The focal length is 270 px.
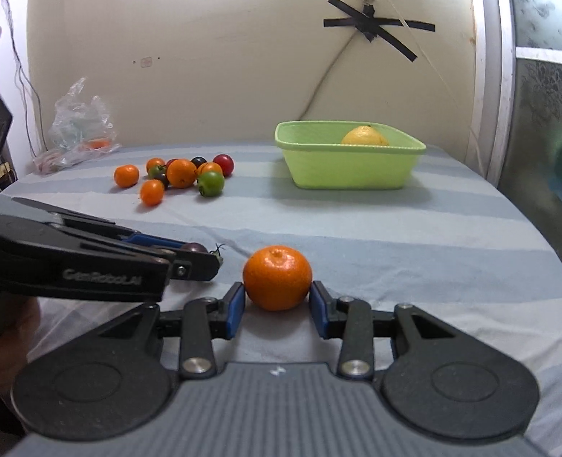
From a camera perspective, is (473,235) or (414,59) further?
(414,59)

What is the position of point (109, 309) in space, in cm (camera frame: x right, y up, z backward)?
(-11.9, -5.8, -15.5)

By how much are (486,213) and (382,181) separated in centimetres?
12.8

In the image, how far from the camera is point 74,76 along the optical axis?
507mm

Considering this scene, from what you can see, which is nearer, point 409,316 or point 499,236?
point 409,316

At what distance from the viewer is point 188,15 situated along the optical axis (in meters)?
0.421

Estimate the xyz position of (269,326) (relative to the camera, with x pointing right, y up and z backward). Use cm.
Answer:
(-0.6, -5.6, -14.7)

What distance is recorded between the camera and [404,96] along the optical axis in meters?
0.460

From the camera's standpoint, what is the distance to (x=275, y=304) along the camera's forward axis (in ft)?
0.442

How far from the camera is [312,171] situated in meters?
0.271

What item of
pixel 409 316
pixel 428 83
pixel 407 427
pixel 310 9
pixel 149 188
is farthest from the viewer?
pixel 428 83

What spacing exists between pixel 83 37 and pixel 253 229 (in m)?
0.771

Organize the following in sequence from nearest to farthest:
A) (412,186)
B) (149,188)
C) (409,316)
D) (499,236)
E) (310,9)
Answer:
(409,316) → (499,236) → (149,188) → (412,186) → (310,9)

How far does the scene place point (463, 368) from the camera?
4.8 centimetres

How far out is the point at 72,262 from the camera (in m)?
0.071

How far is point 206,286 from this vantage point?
175 mm

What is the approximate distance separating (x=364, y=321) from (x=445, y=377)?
0.036 meters

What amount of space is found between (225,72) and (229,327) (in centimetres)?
54.6

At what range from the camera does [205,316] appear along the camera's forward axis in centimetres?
8.3

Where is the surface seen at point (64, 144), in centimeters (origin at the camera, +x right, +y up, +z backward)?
(-56.7, 21.8, -51.1)

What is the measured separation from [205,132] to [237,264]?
0.470 m

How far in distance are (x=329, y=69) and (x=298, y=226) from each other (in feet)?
1.292
